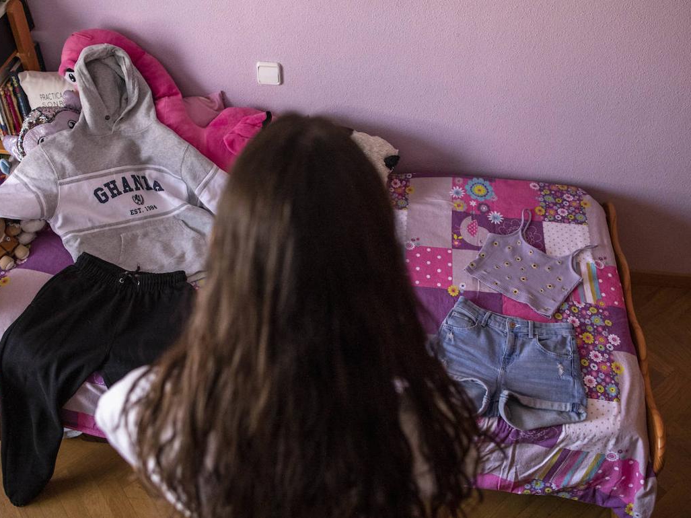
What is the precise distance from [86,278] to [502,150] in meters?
1.35

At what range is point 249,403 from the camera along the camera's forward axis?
679 millimetres

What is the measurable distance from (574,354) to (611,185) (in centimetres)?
75

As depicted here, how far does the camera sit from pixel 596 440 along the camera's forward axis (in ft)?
4.94

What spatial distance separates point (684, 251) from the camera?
2.24m

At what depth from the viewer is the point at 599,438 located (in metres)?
1.50

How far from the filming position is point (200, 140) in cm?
195

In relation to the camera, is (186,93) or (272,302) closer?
(272,302)

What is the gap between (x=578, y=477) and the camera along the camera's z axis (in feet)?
5.09

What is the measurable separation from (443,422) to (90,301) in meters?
1.13

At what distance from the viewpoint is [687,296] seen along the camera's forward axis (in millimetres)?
2304

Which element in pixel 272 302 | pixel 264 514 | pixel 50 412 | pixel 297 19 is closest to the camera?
pixel 272 302

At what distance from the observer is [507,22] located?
1764 millimetres

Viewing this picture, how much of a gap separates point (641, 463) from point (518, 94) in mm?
1085

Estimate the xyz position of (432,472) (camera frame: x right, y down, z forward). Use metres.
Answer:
(0.12, 0.29, 0.84)

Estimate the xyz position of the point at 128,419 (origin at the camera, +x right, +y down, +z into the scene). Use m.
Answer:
(-0.27, 0.20, 0.77)

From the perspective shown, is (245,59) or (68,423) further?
(245,59)

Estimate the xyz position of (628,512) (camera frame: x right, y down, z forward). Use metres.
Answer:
(0.70, 0.63, 1.57)

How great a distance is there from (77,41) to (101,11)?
0.43 ft

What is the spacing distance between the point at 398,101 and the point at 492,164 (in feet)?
1.29

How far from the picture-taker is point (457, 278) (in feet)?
5.91

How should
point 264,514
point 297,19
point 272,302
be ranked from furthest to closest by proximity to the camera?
1. point 297,19
2. point 264,514
3. point 272,302
